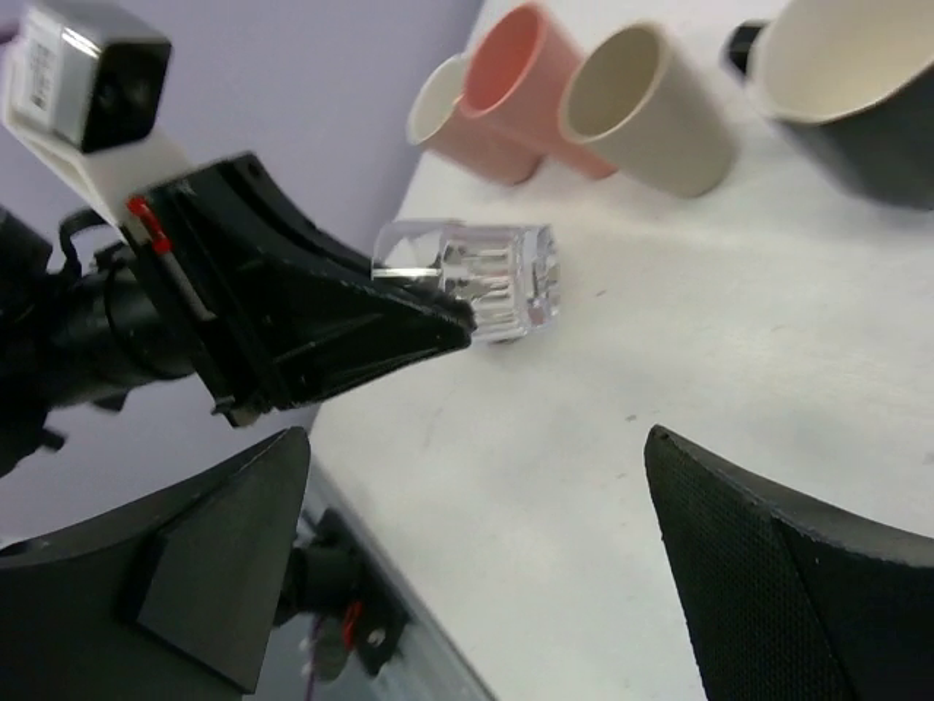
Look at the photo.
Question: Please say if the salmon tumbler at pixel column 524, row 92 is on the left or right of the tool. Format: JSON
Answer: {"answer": "right"}

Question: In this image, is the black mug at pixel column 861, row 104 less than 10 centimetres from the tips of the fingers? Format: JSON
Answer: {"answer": false}

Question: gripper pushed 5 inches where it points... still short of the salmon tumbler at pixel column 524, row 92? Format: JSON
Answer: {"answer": true}

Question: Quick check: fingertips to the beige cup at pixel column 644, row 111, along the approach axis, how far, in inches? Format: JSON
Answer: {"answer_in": 9.0}

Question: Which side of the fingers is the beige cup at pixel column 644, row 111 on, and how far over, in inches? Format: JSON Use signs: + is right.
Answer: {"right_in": 3.7}

